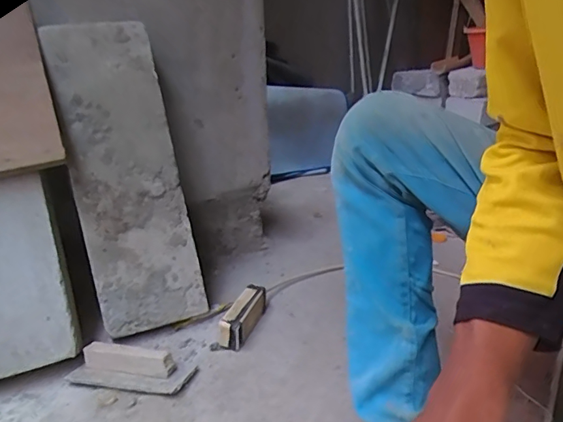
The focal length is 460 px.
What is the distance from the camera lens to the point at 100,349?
79.8 cm

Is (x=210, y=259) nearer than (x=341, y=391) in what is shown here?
No

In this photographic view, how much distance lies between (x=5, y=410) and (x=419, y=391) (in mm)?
642

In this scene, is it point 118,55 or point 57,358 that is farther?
point 118,55

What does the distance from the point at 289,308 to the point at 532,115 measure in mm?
725

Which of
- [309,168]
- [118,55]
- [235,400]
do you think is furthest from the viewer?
[309,168]

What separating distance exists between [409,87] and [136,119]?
1.599 meters

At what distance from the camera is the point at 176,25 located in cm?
105.0

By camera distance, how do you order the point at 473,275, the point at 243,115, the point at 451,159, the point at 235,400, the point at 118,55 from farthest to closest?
the point at 243,115 → the point at 118,55 → the point at 235,400 → the point at 451,159 → the point at 473,275

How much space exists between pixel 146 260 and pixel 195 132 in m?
0.343

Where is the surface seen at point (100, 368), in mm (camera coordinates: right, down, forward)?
(-307, 267, 773)

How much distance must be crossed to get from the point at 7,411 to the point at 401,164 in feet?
2.336

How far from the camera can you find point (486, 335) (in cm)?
31.1

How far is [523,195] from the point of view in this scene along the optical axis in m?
0.338

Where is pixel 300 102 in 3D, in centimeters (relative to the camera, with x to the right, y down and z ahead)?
(8.2, -47.8, 200.2)

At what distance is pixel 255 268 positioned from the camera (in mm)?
1154

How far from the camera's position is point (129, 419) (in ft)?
2.215

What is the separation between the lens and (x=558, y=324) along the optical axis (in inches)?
12.58

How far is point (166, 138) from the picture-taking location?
92.8 centimetres

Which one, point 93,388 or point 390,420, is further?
point 93,388

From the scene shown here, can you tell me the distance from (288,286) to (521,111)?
786 millimetres

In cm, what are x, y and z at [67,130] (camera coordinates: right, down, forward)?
(-40.3, -15.2, 85.8)

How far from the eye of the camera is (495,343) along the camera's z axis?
30.5 centimetres
